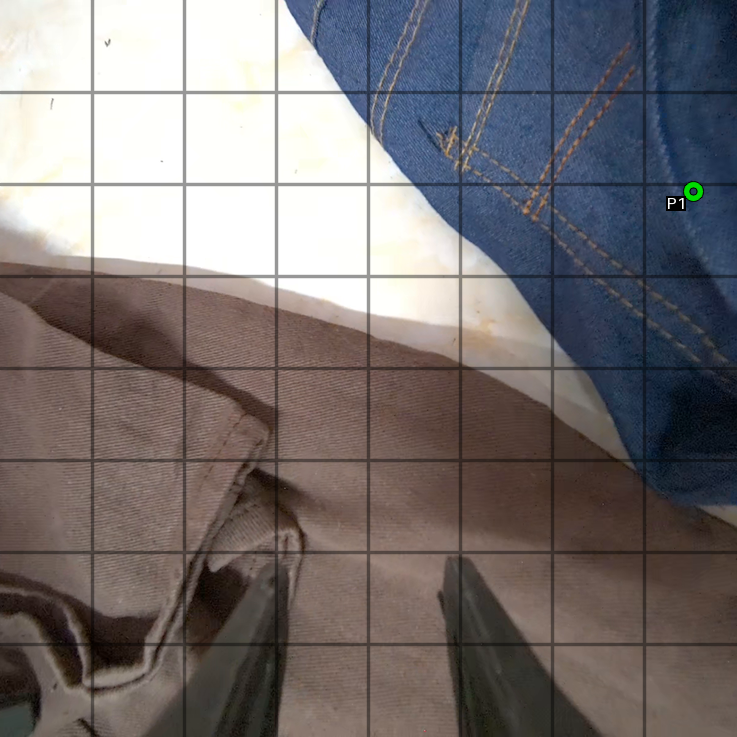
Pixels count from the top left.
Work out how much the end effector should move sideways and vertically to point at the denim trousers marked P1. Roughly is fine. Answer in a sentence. 3 in to the right and 3 in up should do it.
